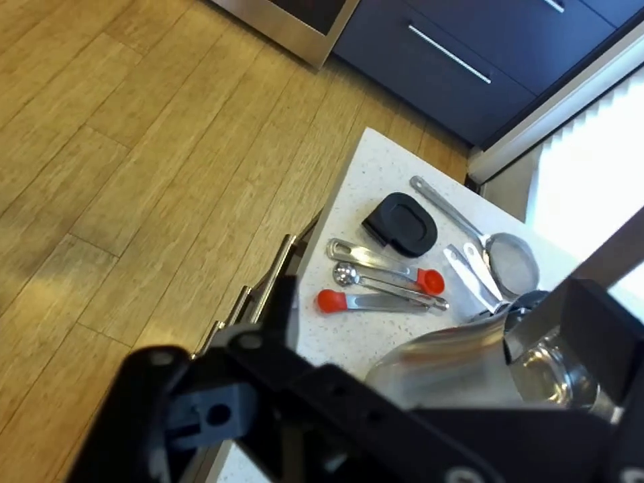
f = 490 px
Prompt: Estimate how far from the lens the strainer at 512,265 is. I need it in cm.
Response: The depth is 49.5 centimetres.

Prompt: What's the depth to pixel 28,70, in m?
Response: Maybe 1.351 metres.

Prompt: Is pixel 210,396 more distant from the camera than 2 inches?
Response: Yes.

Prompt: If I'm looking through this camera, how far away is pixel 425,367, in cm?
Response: It's 31.3 centimetres away.

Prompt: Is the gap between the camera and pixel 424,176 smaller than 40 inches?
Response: Yes.

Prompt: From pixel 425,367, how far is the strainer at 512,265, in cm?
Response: It comes to 23.0 centimetres.

